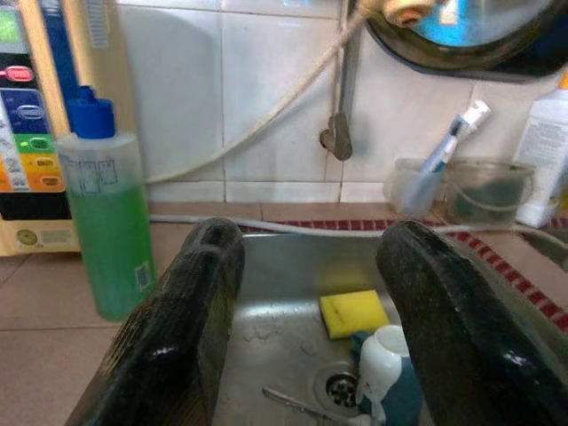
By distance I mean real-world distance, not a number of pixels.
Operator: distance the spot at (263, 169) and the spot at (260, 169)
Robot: 0.5 cm
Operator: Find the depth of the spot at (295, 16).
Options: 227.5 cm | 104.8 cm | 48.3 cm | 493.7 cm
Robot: 48.3 cm
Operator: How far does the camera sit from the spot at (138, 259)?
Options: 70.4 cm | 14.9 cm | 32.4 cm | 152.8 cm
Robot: 32.4 cm
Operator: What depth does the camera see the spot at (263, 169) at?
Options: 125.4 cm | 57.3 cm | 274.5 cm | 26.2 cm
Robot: 57.3 cm
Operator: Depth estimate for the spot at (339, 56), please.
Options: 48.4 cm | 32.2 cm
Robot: 48.4 cm
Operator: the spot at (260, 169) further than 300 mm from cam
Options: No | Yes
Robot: Yes
